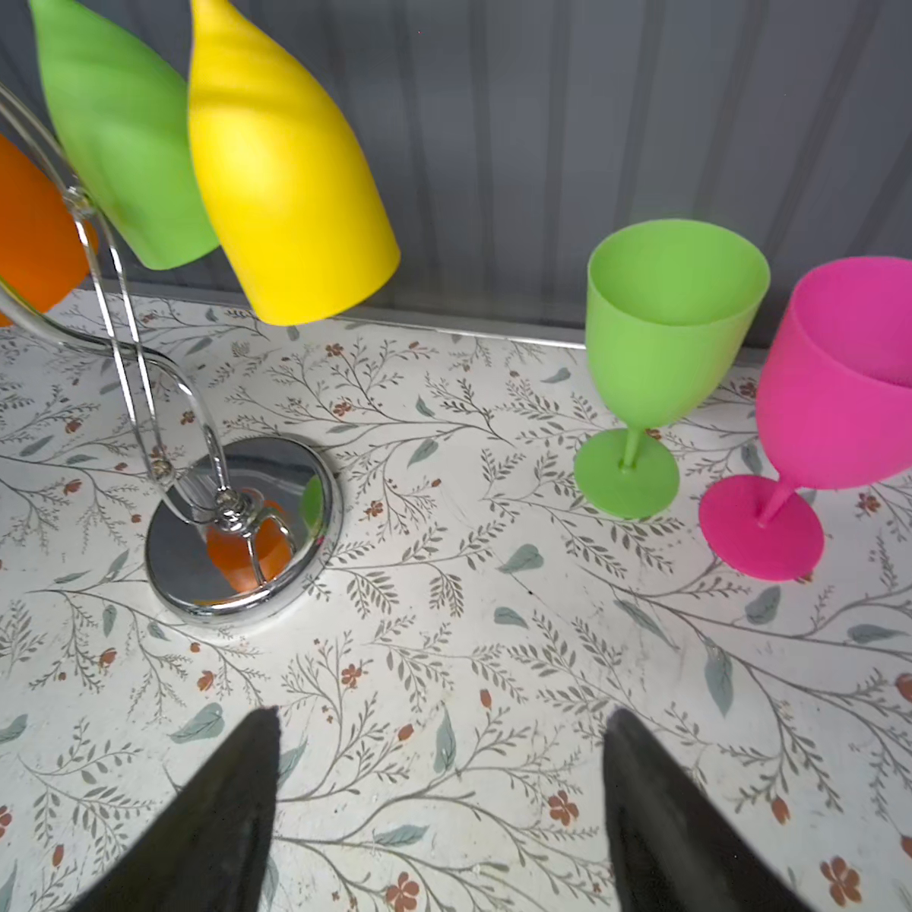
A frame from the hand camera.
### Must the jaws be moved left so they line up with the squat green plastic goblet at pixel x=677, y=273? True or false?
False

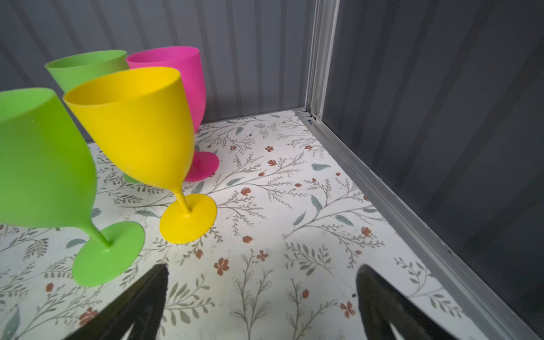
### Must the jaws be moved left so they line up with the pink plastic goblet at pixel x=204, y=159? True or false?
True

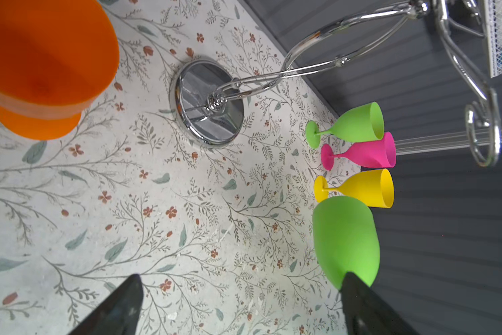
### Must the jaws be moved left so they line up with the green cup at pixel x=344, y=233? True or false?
False

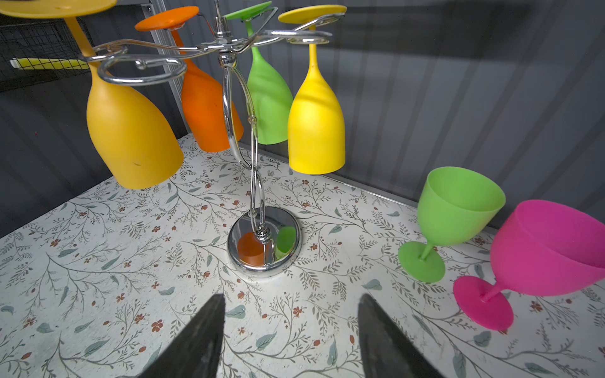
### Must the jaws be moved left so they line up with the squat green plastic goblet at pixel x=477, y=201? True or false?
False

